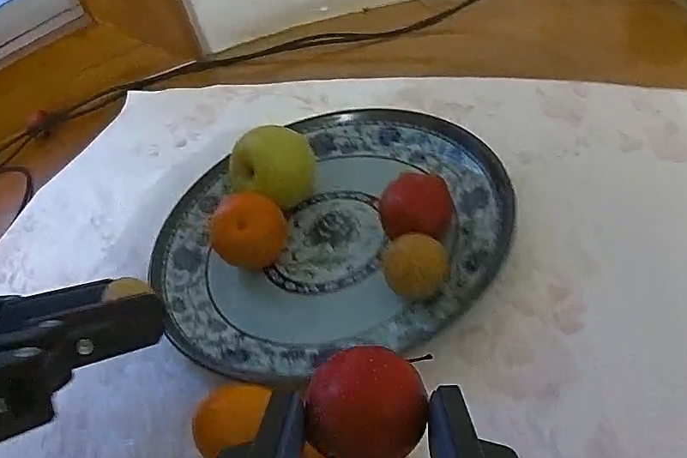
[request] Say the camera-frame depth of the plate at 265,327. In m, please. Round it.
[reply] The plate at 265,327 sits about 0.22 metres away.
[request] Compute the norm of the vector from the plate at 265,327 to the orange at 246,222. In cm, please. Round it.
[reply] Looks like 5 centimetres.
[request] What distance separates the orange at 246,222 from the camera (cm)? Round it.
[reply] 23 centimetres.
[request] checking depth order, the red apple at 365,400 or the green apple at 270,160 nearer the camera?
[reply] The red apple is closest.
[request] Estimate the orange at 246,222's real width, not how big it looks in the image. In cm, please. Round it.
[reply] The orange at 246,222: about 3 centimetres.
